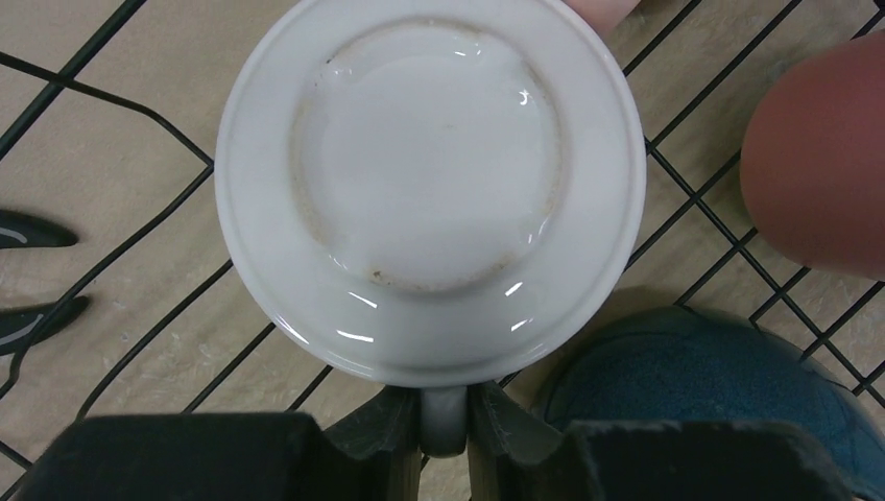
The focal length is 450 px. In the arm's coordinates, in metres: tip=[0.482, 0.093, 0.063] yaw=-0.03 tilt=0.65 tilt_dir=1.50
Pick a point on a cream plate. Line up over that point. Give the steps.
Cream plate: pixel (431, 159)
Where the gripper would land: (443, 368)
Gap right in the image ≈ -0.003 m
Gap up in the image ≈ 0.062 m
Image right, in the arm's axes = (cos(yaw), sin(yaw)) = (cos(-0.03), sin(-0.03)) = (1.000, -0.030)
Image up, in the arm's axes = (-sin(yaw), cos(yaw)) = (0.030, 1.000)
Move = gap right * image right + gap up * image up = -0.003 * (1.000, -0.030) + 0.062 * (0.030, 1.000) = (-0.001, 0.062) m
Goal = tip + move = (0.482, 0.093) + (-0.001, 0.062) = (0.481, 0.155) m
Distance to move = sqrt((-0.001)^2 + 0.062^2) = 0.062 m
Lined up to begin with (within 0.02 m)? 0.062 >= 0.02, so no
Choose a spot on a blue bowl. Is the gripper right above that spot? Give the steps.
Blue bowl: pixel (680, 364)
Where the gripper would land: (443, 368)
Gap right in the image ≈ 0.076 m
Gap up in the image ≈ 0.001 m
Image right, in the arm's axes = (cos(yaw), sin(yaw)) = (cos(-0.03), sin(-0.03)) = (1.000, -0.030)
Image up, in the arm's axes = (-sin(yaw), cos(yaw)) = (0.030, 1.000)
Move = gap right * image right + gap up * image up = 0.076 * (1.000, -0.030) + 0.001 * (0.030, 1.000) = (0.076, -0.001) m
Goal = tip + move = (0.482, 0.093) + (0.076, -0.001) = (0.558, 0.092) m
Distance to move = sqrt(0.076^2 + (-0.001)^2) = 0.076 m
Lined up (within 0.02 m)? 0.076 >= 0.02, so no
